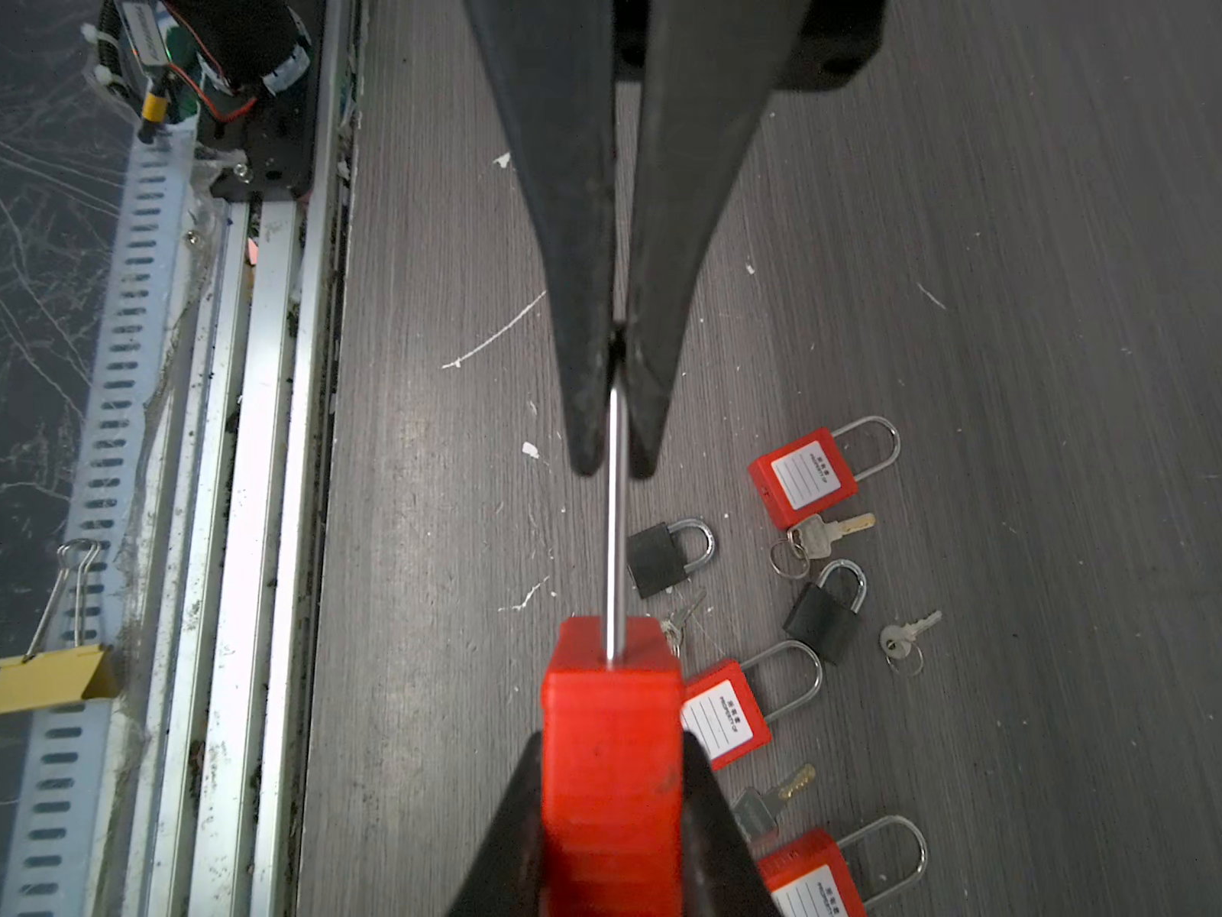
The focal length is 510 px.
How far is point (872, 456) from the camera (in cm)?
30.7
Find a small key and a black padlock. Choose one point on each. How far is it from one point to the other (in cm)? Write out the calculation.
Small key: at (758, 807), depth ≈ 26.3 cm
Black padlock: at (824, 622), depth ≈ 27.4 cm
Difference across the image ≈ 9.3 cm
Depth difference = 27.4 − 26.3 = 1.1 cm
Total distance = √(difference across the image² + depth difference²) = √(9.3² + 1.1²) = 9.4 cm
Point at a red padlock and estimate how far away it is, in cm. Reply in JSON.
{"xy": [804, 479], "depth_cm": 28.3}
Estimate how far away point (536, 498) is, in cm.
29.8
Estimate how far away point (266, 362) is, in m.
0.312
